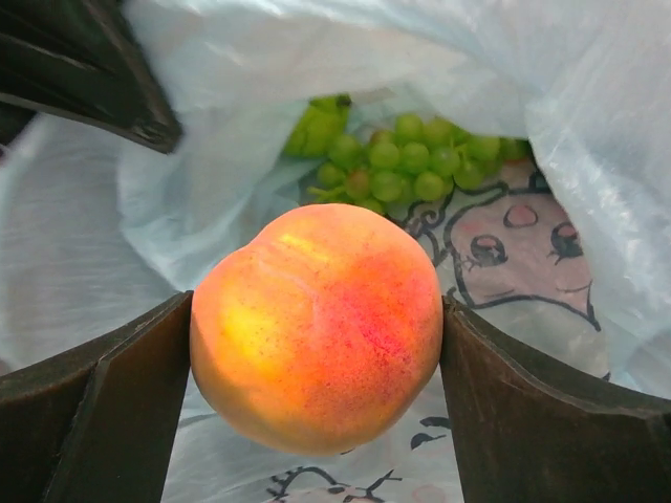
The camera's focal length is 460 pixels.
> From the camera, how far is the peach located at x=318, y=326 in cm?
11.2 cm.
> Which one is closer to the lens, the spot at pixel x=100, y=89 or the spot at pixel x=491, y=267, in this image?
The spot at pixel x=100, y=89.
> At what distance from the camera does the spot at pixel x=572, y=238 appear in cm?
27.8 cm.
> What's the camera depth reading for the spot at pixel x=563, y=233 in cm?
28.0 cm.
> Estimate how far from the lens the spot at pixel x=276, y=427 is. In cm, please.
11.2 cm.
